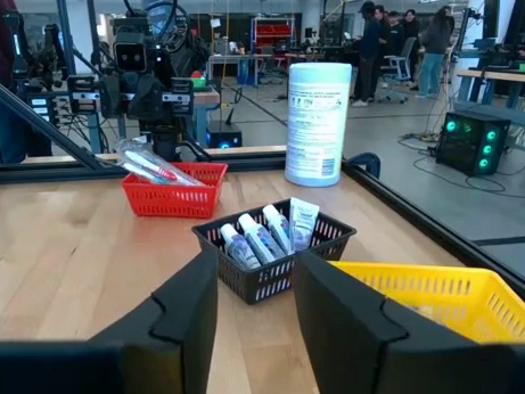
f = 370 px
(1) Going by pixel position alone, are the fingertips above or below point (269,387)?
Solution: above
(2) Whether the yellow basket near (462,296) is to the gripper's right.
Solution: yes
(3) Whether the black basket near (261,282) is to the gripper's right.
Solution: yes
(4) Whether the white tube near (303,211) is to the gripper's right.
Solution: yes
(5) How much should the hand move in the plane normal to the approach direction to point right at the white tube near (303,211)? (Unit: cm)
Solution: 8.4 cm right, 11.1 cm down
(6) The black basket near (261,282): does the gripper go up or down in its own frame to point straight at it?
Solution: down
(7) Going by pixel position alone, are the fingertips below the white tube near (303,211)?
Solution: yes
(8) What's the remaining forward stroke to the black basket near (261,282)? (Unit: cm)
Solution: 21.8 cm
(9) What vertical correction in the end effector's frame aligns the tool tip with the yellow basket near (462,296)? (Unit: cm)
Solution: 14.1 cm down
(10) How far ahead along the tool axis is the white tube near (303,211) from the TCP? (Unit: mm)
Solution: 320 mm
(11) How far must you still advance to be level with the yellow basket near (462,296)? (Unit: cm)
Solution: 18.7 cm
